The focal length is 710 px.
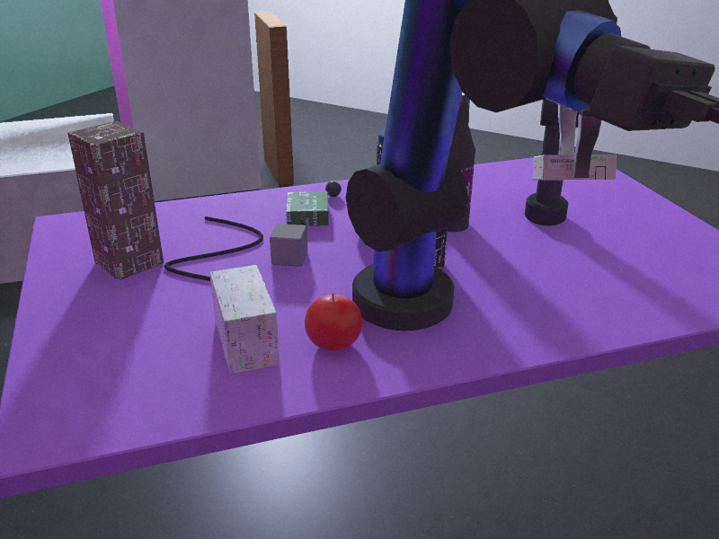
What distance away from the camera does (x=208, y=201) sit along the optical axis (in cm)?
130.6

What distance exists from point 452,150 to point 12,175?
5.226 ft

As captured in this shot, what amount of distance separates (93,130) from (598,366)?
763 mm

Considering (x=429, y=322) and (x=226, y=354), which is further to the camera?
(x=429, y=322)

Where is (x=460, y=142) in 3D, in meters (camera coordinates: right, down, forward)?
(0.161, -0.203, 1.129)

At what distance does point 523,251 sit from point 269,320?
0.483 m

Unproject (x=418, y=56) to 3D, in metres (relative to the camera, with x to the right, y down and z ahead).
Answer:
(0.064, -0.232, 0.771)

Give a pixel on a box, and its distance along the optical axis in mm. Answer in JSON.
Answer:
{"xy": [244, 319], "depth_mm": 835}

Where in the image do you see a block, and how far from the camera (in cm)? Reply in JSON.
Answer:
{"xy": [288, 244], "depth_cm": 108.0}

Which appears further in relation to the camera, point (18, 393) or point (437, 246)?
point (437, 246)

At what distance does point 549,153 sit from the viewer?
1174 mm

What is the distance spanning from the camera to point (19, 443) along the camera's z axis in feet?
2.506

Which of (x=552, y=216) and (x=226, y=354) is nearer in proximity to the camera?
(x=226, y=354)

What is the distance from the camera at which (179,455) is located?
0.779m

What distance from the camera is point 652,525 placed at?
4.866 ft

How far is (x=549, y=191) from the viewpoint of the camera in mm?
1205

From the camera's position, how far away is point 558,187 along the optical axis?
3.948 feet

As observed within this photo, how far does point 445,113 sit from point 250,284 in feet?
1.053

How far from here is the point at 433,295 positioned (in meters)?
0.961
